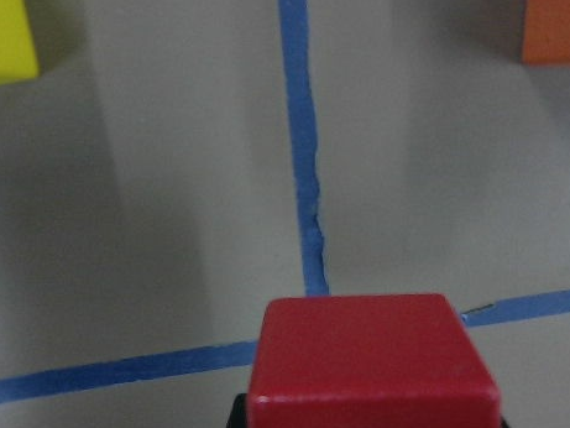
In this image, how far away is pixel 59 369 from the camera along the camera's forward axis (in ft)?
0.678

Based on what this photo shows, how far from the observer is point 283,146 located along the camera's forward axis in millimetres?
195

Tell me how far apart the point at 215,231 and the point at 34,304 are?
0.219 ft

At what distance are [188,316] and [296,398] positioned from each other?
0.103m

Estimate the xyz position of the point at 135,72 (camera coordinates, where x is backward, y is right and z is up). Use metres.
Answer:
(-0.187, -0.048, 0.045)

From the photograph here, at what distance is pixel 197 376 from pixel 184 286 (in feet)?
0.115

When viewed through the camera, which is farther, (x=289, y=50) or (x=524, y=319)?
(x=524, y=319)

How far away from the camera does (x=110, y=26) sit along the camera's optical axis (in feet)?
0.601

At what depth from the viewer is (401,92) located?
194 millimetres

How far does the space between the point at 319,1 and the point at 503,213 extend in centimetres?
10.0

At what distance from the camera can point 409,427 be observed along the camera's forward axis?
0.109 metres

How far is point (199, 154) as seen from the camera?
0.194 metres

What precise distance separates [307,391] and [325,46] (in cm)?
12.0

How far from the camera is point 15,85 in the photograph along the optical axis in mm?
185

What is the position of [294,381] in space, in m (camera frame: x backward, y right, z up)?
(-0.112, 0.002, -0.033)

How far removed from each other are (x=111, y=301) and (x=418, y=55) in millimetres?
135

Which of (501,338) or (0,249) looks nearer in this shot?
(0,249)

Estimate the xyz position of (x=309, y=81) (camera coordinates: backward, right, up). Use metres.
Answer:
(-0.191, 0.008, 0.044)

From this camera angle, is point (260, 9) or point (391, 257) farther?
point (391, 257)

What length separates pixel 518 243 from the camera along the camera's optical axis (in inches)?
8.23

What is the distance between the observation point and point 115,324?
0.671ft
